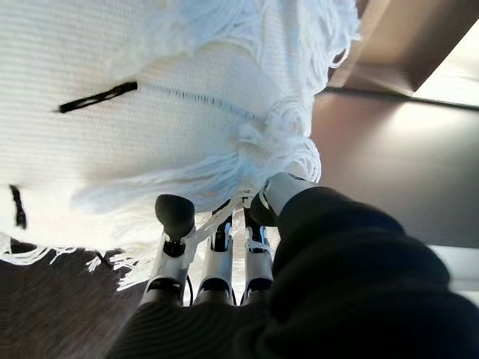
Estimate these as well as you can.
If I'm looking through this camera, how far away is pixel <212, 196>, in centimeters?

14.5 cm

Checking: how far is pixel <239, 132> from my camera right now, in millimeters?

144 mm

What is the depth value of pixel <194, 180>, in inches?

5.6 in

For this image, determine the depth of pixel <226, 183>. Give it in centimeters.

14.5 cm

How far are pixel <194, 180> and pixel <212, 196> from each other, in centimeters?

1.5 cm

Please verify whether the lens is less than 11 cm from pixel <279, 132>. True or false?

false

